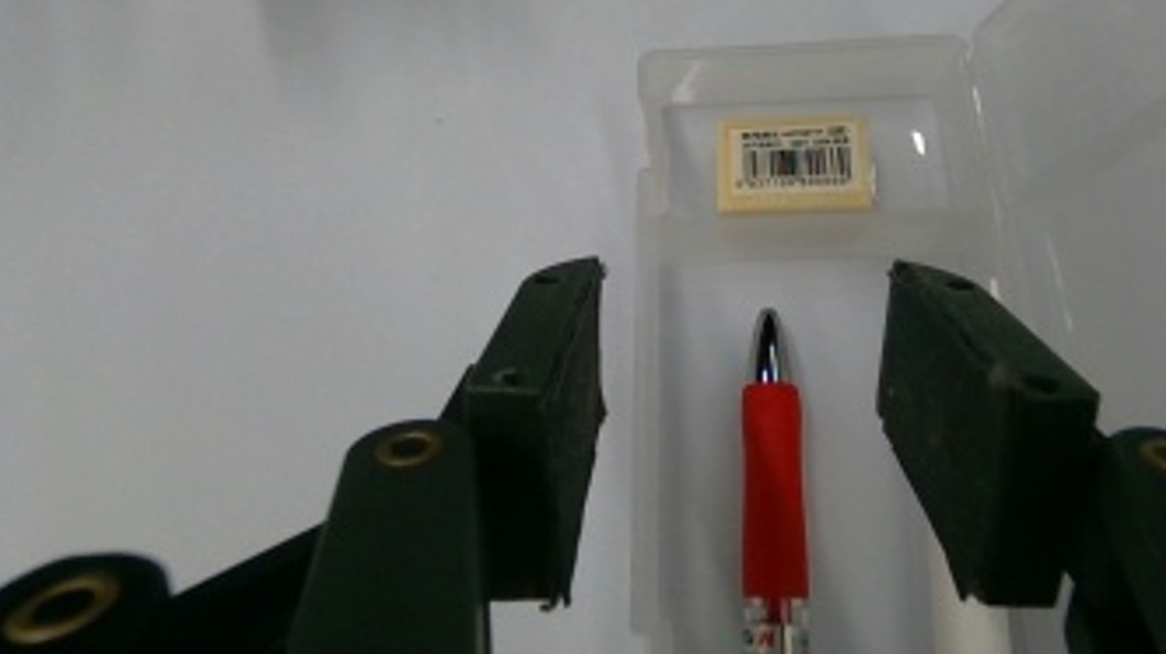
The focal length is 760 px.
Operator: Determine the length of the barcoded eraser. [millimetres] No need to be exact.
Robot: Around 32 millimetres
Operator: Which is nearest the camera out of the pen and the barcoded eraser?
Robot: The pen
